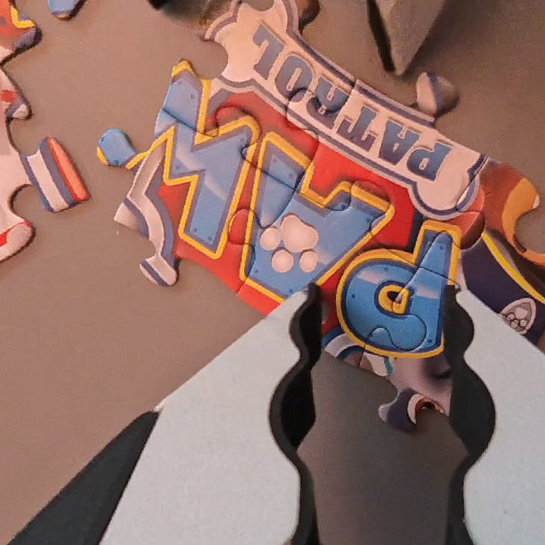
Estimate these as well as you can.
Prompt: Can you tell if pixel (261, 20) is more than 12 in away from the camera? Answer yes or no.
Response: No.

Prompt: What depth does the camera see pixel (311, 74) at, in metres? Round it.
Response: 0.15 m.

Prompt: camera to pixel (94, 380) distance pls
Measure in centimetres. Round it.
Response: 18 cm.

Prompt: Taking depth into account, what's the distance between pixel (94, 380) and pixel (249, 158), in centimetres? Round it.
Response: 8 cm.

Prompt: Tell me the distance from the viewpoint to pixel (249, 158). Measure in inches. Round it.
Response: 6 in.

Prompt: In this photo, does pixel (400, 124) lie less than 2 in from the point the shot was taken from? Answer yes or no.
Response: No.

